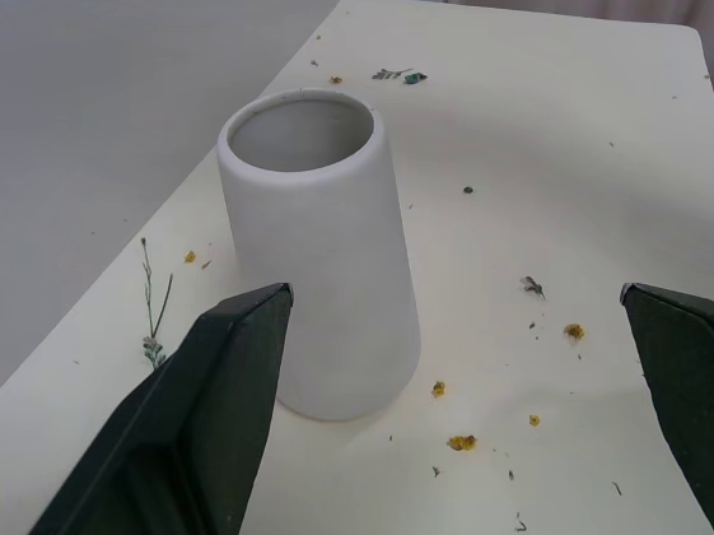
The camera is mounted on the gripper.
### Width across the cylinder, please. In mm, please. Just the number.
61

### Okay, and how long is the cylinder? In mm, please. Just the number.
142

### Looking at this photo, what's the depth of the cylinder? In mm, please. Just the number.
187

